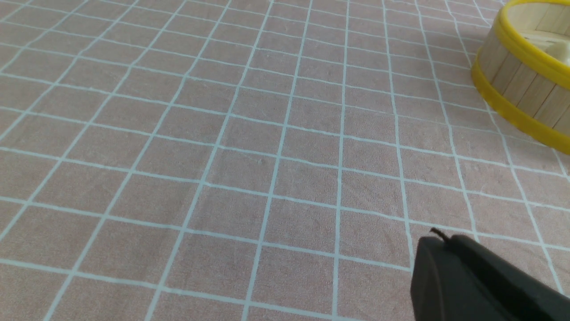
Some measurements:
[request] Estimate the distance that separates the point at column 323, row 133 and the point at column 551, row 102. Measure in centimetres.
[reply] About 20.2 cm apart.
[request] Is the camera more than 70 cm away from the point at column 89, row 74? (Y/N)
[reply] N
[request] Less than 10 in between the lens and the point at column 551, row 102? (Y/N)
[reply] N
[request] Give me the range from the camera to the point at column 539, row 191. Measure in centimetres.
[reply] The depth is 32.2 cm.
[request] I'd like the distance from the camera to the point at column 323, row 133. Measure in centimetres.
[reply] Close to 33.3 cm.
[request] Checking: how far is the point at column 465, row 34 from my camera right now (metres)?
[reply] Maybe 0.535 m.
